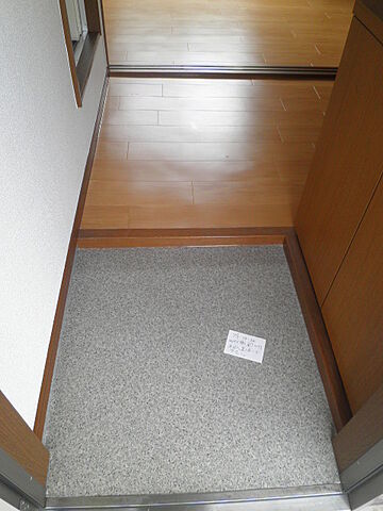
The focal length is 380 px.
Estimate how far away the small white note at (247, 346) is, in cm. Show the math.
Edges: (225, 341), (264, 351)
Actual span: about 12.9 cm
Span in pixels = sqrt((264 - 225)^2 + (351 - 341)^2) = 40 px
Depth = focal length * actual span / span in pixels = 380 * 12.9 / 40 = 122.5 cm
